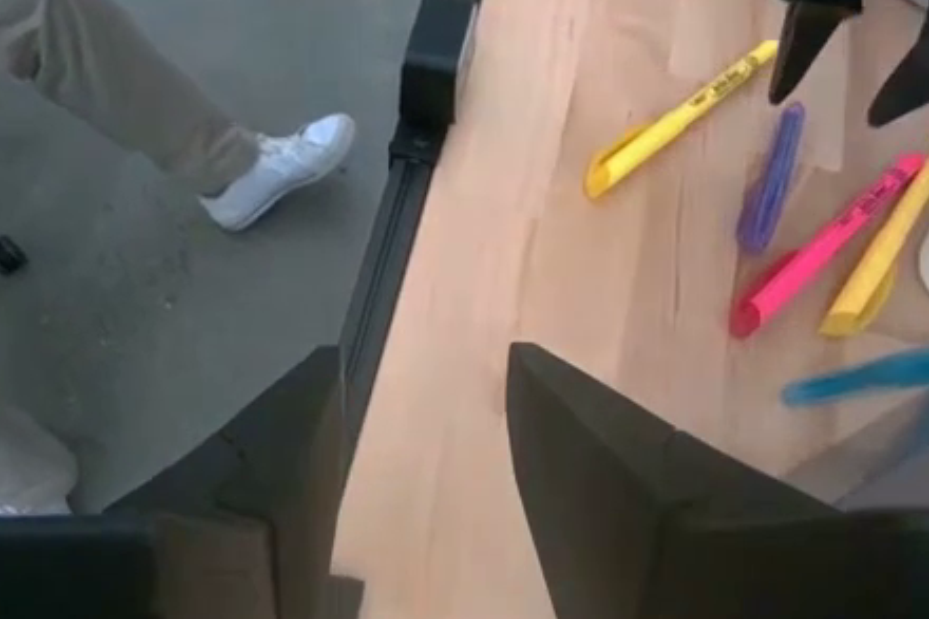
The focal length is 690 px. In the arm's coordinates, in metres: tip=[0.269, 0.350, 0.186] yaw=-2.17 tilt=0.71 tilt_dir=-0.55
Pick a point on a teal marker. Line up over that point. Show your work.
Teal marker: at (879, 374)
Spot straight below the gripper: (407, 457)
Error right in the picture ≈ 0.211 m
Error up in the picture ≈ 0.034 m
Picture right, in the arm's axes = (cos(yaw), sin(yaw)) = (cos(-2.17), sin(-2.17)) = (-0.564, -0.826)
Picture up, in the arm's axes = (-sin(yaw), cos(yaw)) = (0.826, -0.564)
Move = error right × picture right + error up × picture up = 0.211 × (-0.564, -0.826) + 0.034 × (0.826, -0.564) = (-0.091, -0.193) m
New position = tip + move = (0.269, 0.350) + (-0.091, -0.193) = (0.178, 0.157) m
Length of the move = √((-0.091)² + (-0.193)²) = 0.213 m
Lined up before the move (within 0.02 m)? 0.213 ≥ 0.02, so no
